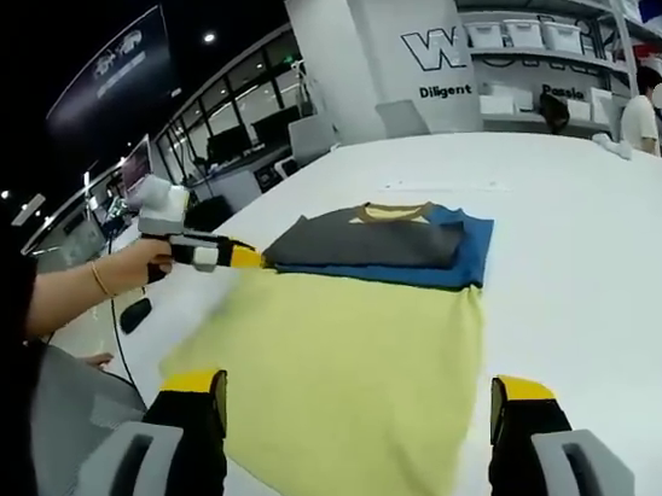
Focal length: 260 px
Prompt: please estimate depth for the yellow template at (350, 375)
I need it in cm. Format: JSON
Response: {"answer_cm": 20.3}

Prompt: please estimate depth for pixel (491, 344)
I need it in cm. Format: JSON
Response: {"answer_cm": 17.7}

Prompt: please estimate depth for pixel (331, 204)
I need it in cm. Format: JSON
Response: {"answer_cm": 55.7}

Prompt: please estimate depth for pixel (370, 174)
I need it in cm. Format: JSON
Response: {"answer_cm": 67.2}

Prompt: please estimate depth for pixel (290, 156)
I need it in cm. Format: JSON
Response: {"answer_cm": 232.5}

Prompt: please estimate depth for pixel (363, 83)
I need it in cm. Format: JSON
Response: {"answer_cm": 211.1}

